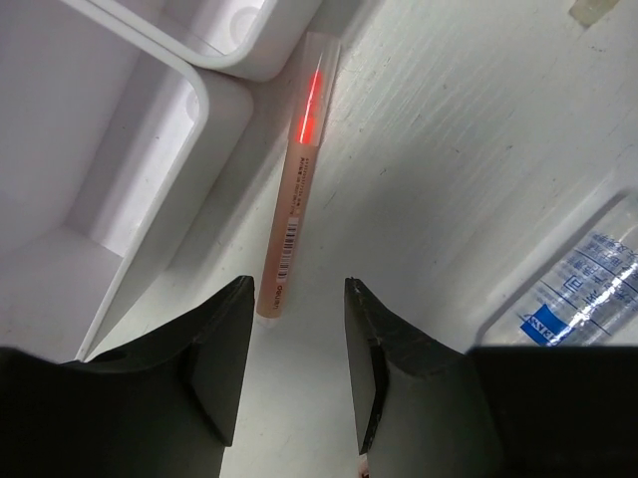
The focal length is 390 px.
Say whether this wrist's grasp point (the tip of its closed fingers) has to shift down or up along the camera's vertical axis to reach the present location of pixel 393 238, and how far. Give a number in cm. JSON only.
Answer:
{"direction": "up", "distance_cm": 1.9}

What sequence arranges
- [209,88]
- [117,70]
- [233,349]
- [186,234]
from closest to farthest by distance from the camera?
[209,88], [233,349], [117,70], [186,234]

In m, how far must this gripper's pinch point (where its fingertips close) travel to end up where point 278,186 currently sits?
0.042

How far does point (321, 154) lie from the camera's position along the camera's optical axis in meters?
0.158

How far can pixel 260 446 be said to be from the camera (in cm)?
20.7

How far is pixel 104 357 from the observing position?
7.4 centimetres

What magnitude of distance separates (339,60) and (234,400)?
0.408 ft

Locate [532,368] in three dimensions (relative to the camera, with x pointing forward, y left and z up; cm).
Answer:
(3.3, -1.9, -1.1)

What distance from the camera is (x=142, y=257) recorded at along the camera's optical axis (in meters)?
0.106

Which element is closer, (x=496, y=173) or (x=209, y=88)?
(x=209, y=88)

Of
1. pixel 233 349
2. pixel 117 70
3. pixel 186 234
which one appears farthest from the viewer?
pixel 186 234

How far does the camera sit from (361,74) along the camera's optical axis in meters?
0.148

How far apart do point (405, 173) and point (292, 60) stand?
0.062 m

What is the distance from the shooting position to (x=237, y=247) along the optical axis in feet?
0.560

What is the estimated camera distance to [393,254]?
0.170 metres

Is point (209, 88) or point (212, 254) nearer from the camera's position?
point (209, 88)

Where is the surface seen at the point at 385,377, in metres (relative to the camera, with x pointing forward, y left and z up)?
(0.066, -0.012, -0.023)

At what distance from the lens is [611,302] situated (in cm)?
14.4

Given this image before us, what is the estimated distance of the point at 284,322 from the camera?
182 millimetres

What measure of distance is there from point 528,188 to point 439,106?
5.1 cm

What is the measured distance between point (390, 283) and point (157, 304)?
0.107 meters

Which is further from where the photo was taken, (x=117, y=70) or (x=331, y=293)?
(x=331, y=293)

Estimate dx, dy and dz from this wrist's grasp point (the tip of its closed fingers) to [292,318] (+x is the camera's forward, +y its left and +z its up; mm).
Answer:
(32, 3, -18)

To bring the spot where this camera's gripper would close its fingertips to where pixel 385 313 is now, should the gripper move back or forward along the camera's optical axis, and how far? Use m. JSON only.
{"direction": "back", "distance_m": 0.044}

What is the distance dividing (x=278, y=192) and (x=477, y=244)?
87 mm

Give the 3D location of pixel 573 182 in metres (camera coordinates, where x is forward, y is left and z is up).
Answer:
(0.158, -0.107, 0.025)
